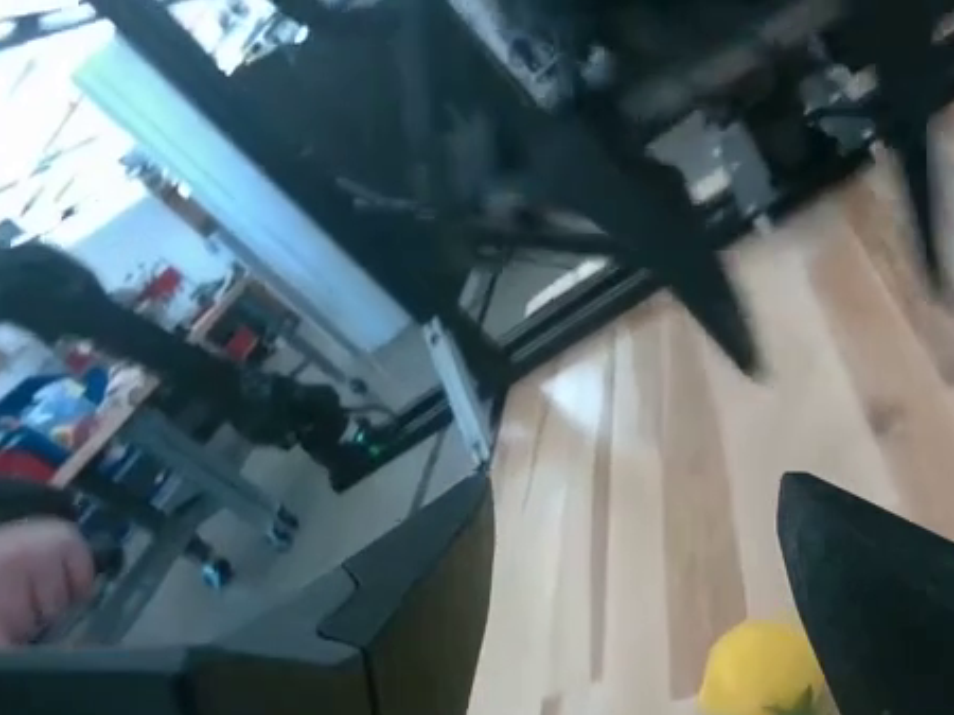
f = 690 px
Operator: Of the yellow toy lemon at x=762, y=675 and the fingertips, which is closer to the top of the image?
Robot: The fingertips
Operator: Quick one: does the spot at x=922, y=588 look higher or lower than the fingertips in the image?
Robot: Lower
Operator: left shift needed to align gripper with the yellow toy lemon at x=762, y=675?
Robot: No
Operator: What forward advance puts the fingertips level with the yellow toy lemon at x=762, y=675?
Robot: ~11.9 centimetres
